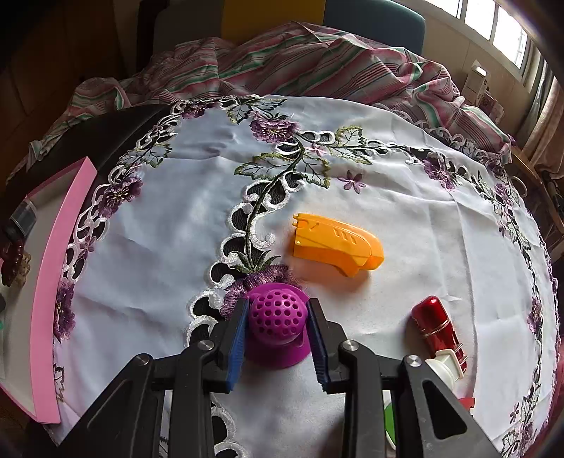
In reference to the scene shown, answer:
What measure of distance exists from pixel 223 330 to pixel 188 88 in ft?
1.89

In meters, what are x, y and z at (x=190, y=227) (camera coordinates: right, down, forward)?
(-0.073, -0.016, 0.173)

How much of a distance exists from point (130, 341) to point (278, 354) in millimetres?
109

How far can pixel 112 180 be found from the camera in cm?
20.0

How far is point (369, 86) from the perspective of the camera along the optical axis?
313 millimetres

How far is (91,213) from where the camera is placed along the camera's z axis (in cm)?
17.5

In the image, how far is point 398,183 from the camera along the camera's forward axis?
211 millimetres

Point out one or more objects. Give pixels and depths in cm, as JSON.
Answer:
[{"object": "purple perforated dome", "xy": [276, 317], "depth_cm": 10.1}]

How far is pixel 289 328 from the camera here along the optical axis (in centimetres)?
9.9

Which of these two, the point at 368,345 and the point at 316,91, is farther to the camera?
the point at 316,91

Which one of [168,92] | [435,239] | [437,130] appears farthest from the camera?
[168,92]

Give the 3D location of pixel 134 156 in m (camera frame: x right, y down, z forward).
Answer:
(-0.187, -0.118, 0.221)

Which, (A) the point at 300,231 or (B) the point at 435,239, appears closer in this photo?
(A) the point at 300,231

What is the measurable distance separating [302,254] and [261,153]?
130mm

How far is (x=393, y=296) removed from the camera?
5.95 inches

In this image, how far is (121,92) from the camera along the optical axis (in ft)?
1.19

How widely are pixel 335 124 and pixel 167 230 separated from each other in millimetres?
253

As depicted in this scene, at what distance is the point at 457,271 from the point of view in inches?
6.32
